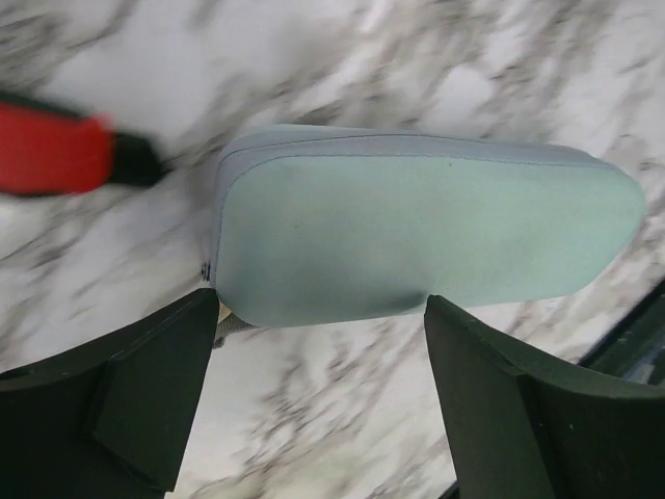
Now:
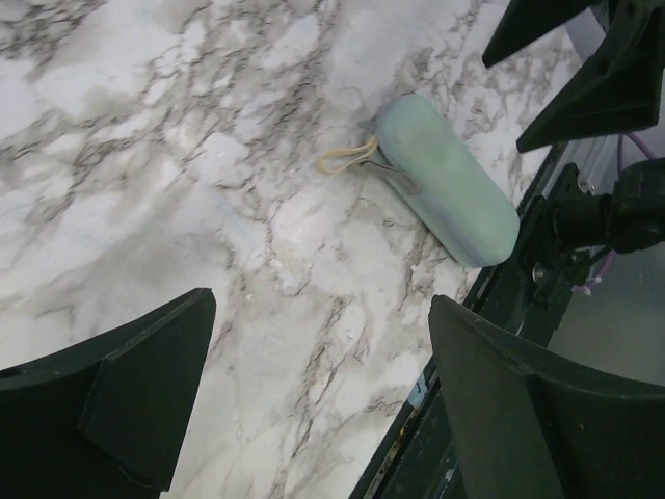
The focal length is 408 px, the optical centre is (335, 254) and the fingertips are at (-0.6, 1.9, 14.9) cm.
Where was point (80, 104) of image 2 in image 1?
[271, 56]
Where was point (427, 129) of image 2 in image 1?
out of view
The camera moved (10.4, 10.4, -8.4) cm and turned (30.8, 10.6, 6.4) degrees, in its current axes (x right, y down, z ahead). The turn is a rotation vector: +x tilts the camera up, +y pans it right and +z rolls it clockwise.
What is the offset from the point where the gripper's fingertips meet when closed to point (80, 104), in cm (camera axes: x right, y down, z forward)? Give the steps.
Same point in image 1: (271, 56)
Lens distortion: small
Without the rotation = (271, 56) rotated by (-30.8, -10.6, -6.4) degrees = (190, 298)
Parallax in y = 298 - 104 = 194 px
Pixels from centre = 298 - 254 = 44 px
Depth = (focal length * move down - pixels from centre * move ahead) / parallax = (408 * 10.4 - 44 * (-8.4)) / 194 = (4243.2 - (-369.6)) / 194 = 4612.8 / 194 = 23.8 cm
Right of the camera: about -15.1 cm
Down from the camera: about -8.9 cm
Offset = (right, down, depth) - fingertips = (-15.1, -8.9, 23.8) - (-0.6, 1.9, 14.9) = (-14.5, -10.8, 8.9) cm
Between the fingers? no
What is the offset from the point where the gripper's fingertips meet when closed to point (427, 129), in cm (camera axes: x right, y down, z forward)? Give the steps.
Same point in image 1: out of view, so can't triangulate
Depth: about 34.0 cm
Right of the camera = (x - centre x) * depth / focal length = (427 - 335) * 34.0 / 408 = 7.7 cm
Down from the camera = (y - centre y) * depth / focal length = (129 - 254) * 34.0 / 408 = -10.4 cm
Offset = (right, down, depth) - fingertips = (7.7, -10.4, 34.0) - (-0.6, 1.9, 14.9) = (8.3, -12.3, 19.1) cm
Between the fingers? no
